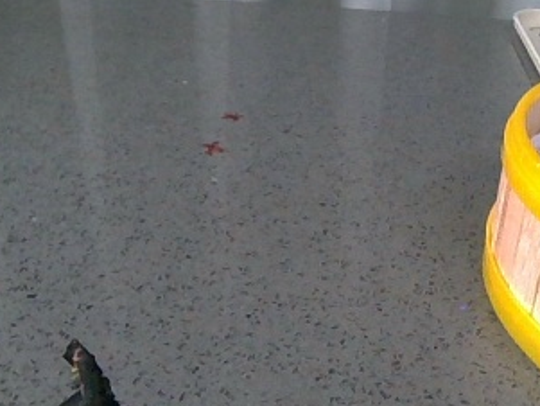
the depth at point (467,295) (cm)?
29.1 cm
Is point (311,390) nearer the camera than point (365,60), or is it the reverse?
point (311,390)
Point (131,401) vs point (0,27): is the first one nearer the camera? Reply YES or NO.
YES
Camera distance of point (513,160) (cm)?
25.9 cm
